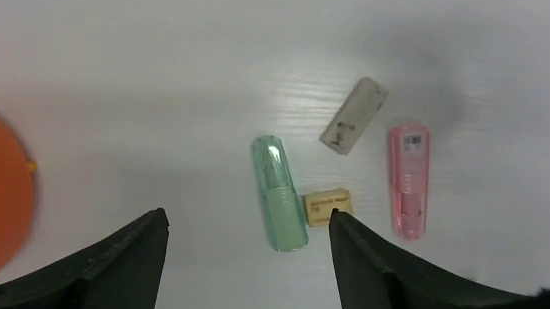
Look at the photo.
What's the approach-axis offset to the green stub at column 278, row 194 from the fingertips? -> approx. 8.4 cm
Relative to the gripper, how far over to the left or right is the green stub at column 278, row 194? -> right 1.7 cm
